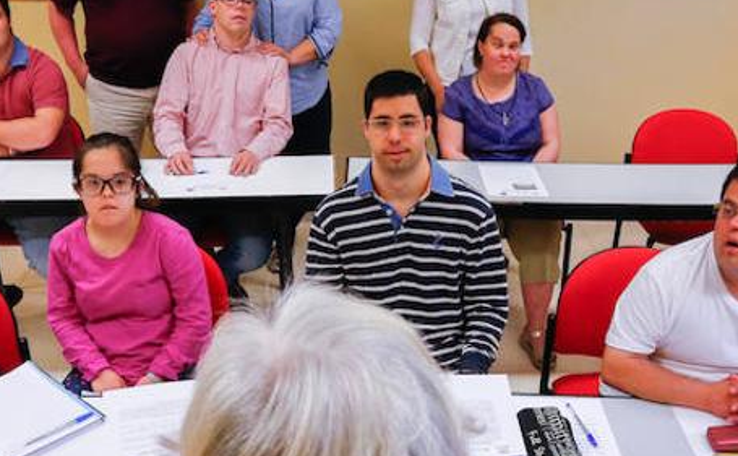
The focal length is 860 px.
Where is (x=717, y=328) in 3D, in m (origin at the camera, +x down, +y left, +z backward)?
(0.23, -0.81, -1.97)

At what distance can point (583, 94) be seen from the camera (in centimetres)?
464

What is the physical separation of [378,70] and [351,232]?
2385mm

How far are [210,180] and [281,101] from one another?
0.47 meters

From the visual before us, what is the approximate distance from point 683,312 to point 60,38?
3063mm

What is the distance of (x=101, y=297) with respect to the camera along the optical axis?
2.31 metres

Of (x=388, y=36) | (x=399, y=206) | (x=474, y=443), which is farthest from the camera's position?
(x=388, y=36)

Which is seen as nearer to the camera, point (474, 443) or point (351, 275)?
point (474, 443)

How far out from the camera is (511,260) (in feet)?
13.7

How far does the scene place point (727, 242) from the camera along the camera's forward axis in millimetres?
1895

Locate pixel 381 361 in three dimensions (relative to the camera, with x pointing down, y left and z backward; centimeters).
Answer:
(12, -1, -77)

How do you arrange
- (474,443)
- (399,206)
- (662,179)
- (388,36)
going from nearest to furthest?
(474,443) < (399,206) < (662,179) < (388,36)

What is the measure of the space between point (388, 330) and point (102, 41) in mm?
3364

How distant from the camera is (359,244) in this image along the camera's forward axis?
90.8 inches

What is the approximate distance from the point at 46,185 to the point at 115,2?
1036mm

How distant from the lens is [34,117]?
11.0 feet

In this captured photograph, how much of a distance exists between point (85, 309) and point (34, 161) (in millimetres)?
1261

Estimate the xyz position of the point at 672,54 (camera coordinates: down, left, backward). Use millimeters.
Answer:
(-914, -1607, -4581)

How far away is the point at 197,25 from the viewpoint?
357cm

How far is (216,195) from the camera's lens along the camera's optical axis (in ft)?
9.98

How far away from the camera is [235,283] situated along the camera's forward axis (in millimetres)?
3504

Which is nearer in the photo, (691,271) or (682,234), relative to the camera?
(691,271)

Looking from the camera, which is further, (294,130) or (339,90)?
(339,90)
